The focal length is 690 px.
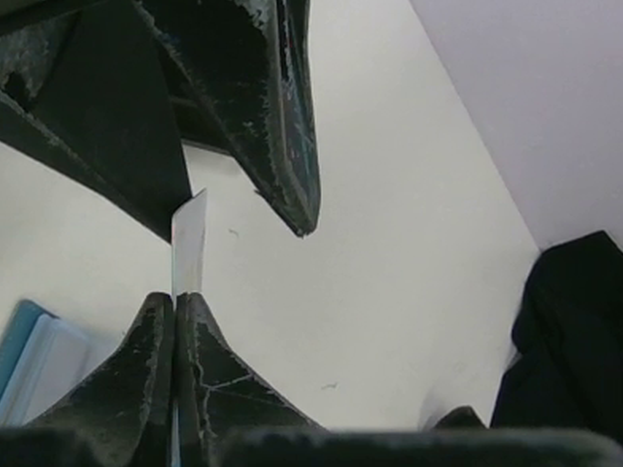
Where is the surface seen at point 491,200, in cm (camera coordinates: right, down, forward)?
(18.7, -3.5, 77.9)

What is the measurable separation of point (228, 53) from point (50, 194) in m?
0.286

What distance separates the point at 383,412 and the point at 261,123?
45.6cm

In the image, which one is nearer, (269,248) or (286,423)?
(286,423)

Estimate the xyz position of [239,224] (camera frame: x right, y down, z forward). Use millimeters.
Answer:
(-52, -6, 483)

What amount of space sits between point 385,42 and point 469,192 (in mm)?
179

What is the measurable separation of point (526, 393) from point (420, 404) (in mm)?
166

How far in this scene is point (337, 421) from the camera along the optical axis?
515 mm

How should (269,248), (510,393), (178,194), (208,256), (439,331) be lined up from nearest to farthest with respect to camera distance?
(178,194) < (208,256) < (269,248) < (439,331) < (510,393)

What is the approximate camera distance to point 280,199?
0.162m

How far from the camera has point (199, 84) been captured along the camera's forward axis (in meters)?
0.128

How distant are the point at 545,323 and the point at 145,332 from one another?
704 millimetres

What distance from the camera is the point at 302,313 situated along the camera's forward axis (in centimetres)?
51.3

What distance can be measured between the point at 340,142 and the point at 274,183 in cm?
44.8

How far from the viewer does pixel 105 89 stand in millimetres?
159

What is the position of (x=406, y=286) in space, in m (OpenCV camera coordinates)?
(0.079, 0.046, 0.620)

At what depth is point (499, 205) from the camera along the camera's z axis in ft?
2.589

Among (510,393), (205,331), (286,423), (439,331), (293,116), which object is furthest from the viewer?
(510,393)

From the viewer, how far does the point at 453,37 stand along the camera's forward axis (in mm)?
751

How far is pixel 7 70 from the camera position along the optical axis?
133 mm

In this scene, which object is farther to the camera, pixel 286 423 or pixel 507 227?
pixel 507 227

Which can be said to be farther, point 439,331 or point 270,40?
point 439,331

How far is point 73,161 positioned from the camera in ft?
0.498
